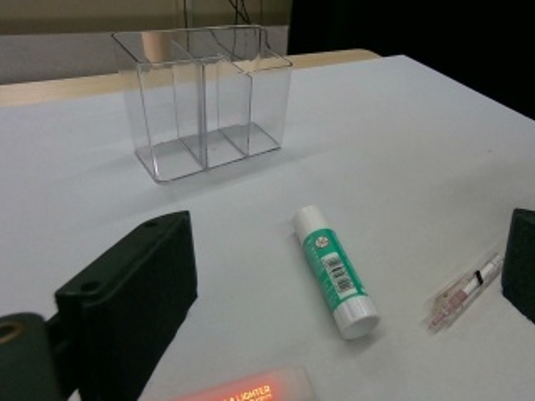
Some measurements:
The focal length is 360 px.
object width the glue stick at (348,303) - 22 millimetres
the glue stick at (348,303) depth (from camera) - 211 millimetres
